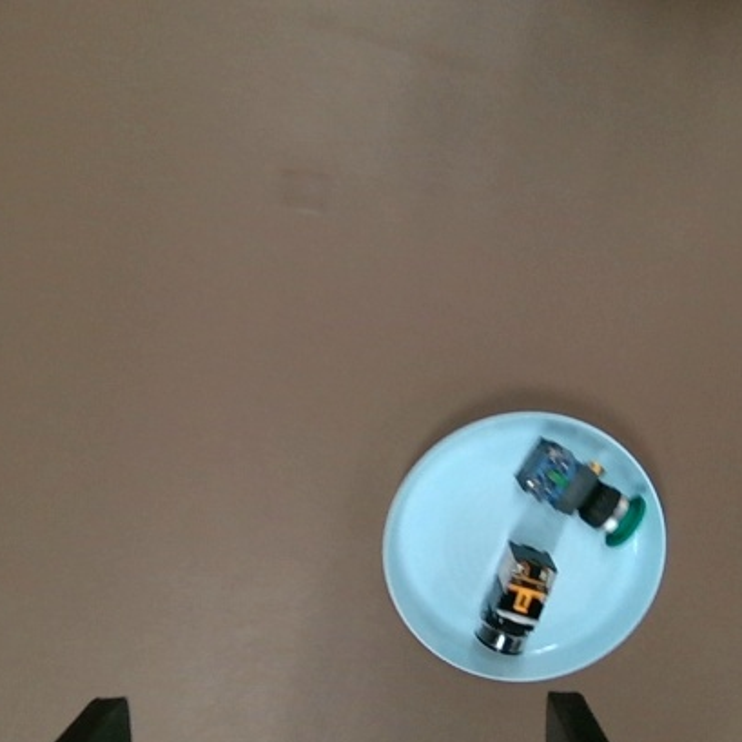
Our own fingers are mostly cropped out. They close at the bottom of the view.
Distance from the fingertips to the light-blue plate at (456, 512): 310 millimeters.
